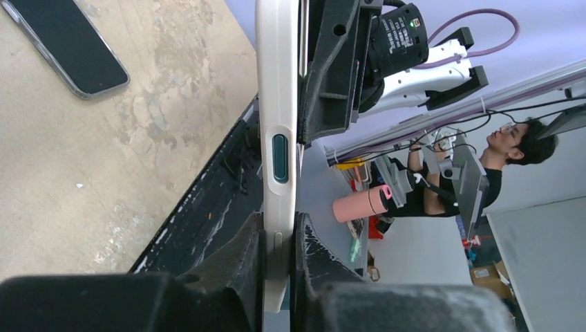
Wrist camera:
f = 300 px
Q1. quick check: the phone located at column 57, row 28 left or right of the tool tip
A1. left

Q2. The phone located at column 57, row 28 — how far ahead of the fingertips along the approach axis in m? Number only.
A2. 0.246

